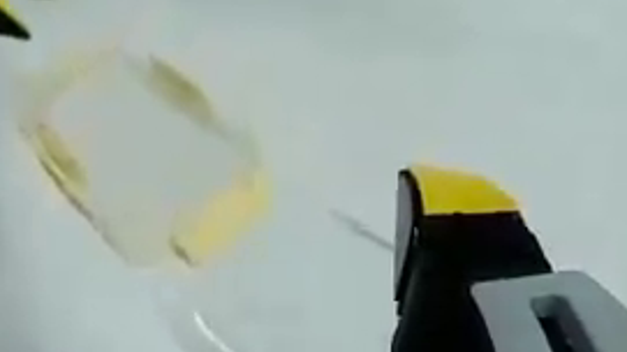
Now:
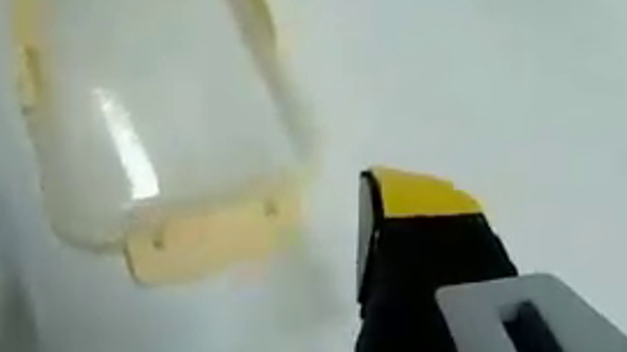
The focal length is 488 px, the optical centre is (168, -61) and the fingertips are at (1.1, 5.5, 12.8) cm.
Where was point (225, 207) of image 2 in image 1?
[221, 201]
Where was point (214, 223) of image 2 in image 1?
[216, 208]
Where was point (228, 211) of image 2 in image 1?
[221, 198]
